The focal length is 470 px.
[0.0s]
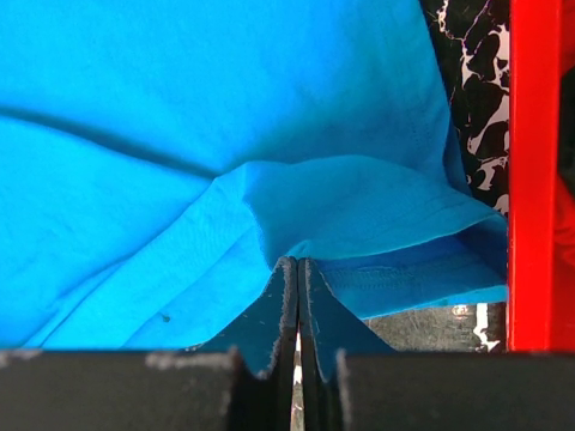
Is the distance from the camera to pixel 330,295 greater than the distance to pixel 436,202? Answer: no
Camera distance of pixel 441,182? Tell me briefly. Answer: Depth: 9.2 in.
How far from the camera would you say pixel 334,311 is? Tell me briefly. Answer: Depth: 3.9 in.
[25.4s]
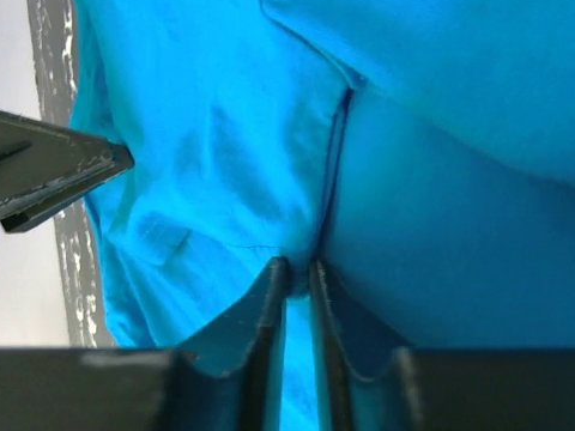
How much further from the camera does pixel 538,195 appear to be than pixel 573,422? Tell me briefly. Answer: Around 2.4 in deeper.
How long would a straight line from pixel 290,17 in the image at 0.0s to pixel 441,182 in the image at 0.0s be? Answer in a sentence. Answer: That's roughly 4.4 in.
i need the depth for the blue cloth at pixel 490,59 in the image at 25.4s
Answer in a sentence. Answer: I'd estimate 3.3 in.
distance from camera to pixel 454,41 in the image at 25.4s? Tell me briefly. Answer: Somewhere near 3.5 in.
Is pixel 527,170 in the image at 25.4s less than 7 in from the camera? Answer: yes
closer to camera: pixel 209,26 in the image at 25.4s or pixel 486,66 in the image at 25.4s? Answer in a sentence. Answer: Pixel 486,66 in the image at 25.4s is nearer the lens.
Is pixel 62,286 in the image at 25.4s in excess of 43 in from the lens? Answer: no
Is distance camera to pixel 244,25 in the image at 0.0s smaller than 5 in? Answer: no
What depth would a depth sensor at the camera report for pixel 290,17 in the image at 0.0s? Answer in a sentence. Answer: The depth is 9.1 in.
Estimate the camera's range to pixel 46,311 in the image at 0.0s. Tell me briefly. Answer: Estimated at 14.3 in.
